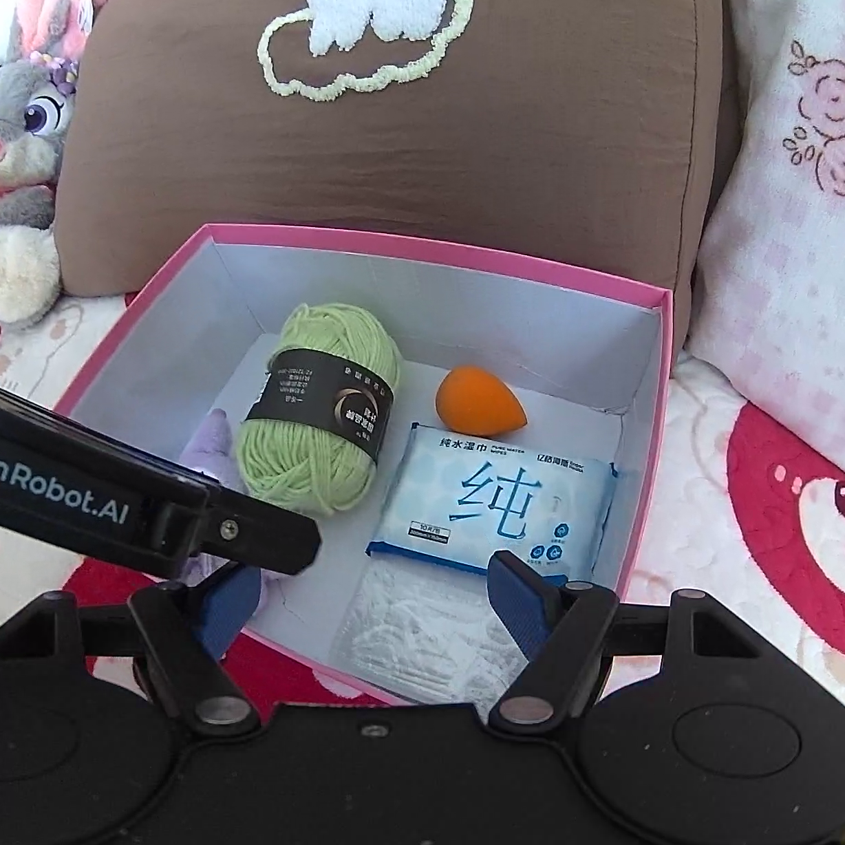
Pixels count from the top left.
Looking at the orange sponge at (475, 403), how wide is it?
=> approximately 4.7 cm
